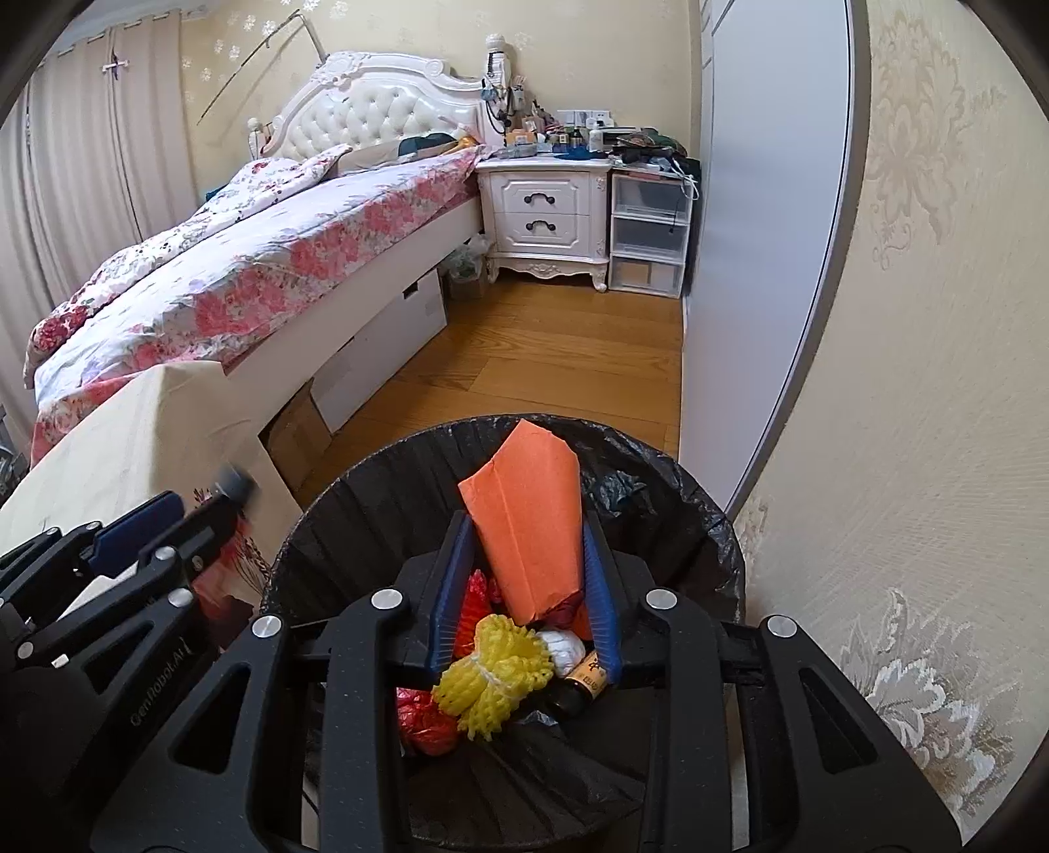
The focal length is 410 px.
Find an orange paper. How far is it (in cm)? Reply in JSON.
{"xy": [522, 502], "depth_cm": 11.7}
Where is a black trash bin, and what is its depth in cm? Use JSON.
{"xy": [410, 478], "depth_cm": 27.7}
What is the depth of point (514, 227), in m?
1.540
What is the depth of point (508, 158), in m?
1.406
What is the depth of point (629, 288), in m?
1.629
